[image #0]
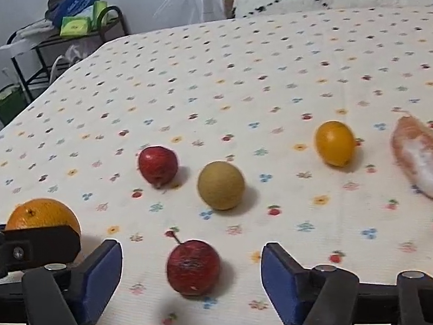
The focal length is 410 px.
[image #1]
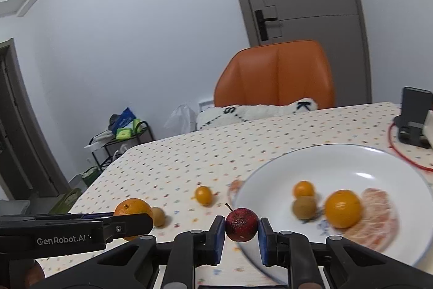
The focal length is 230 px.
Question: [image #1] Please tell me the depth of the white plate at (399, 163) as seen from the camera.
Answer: 22.2cm.

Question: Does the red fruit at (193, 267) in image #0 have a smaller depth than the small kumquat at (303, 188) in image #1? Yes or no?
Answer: Yes.

